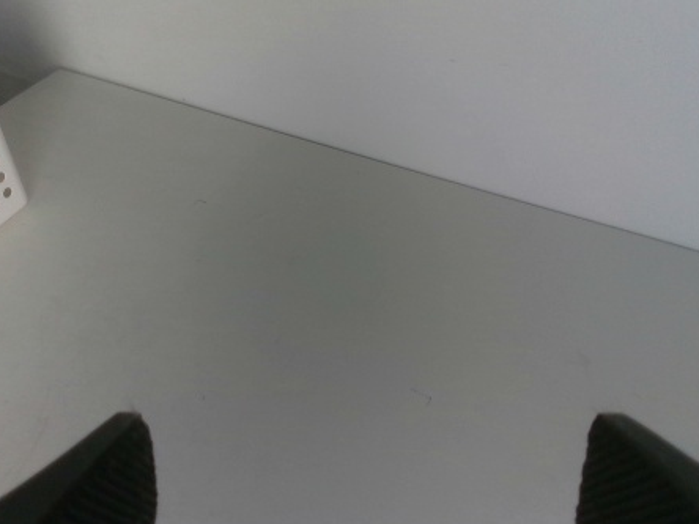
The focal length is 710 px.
Q: how far is the point at <416, 158> from the point at <440, 328> in real life
(Unit: millimeters) Leave out the unit.
A: 184
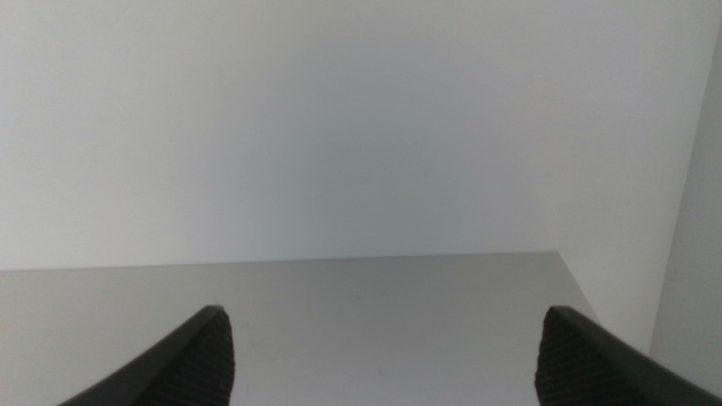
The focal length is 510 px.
Q: how far is the point at <354, 345> from the point at <612, 324> in real life
(Unit: millimeters) Leave out the unit.
A: 428
